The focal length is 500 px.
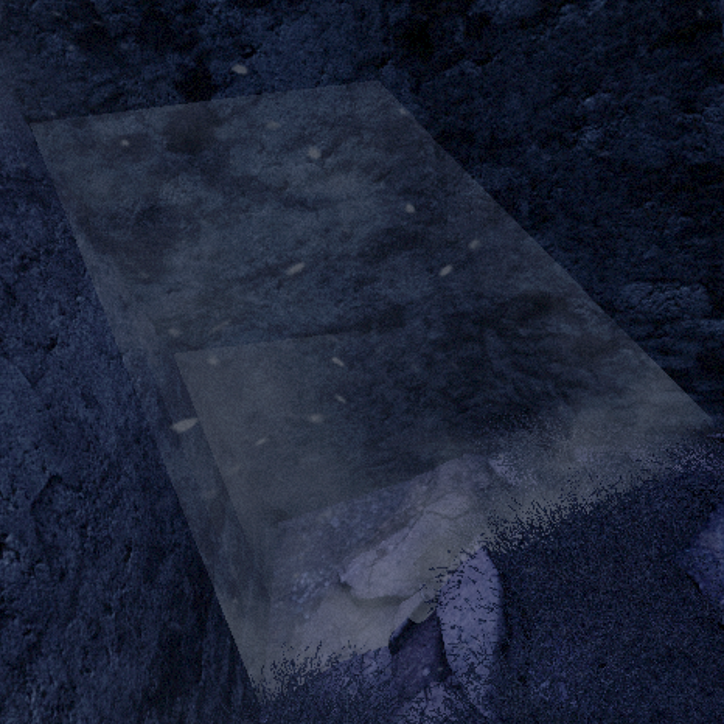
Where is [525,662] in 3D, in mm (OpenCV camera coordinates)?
(738, 1349, 2384)

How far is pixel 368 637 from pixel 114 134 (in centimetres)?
321

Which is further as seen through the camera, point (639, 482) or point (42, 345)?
point (639, 482)

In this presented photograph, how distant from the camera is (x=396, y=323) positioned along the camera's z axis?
11.0ft

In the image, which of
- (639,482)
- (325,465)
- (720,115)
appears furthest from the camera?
(325,465)

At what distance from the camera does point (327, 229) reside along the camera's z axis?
3.03 metres

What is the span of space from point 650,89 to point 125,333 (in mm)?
2912

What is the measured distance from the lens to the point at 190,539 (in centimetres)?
280

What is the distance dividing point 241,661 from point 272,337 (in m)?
1.88

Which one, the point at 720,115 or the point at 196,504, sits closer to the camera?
the point at 720,115

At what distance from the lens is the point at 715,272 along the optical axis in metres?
2.39

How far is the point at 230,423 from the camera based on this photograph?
3641 millimetres

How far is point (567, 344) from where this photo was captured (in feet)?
9.96

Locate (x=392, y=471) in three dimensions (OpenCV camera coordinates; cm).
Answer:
(23, 84, 395)

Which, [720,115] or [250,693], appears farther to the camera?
[250,693]

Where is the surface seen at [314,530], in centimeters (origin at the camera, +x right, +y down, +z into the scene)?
(-37, 127, 390)

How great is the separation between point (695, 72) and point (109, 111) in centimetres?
285

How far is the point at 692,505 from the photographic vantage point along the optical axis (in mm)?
2468

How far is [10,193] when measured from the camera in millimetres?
2289

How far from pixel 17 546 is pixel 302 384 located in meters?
2.00

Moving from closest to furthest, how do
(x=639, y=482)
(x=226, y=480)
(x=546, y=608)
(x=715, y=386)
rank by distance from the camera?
(x=546, y=608), (x=715, y=386), (x=639, y=482), (x=226, y=480)

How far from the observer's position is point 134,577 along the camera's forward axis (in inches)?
89.2

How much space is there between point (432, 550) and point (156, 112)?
9.87ft
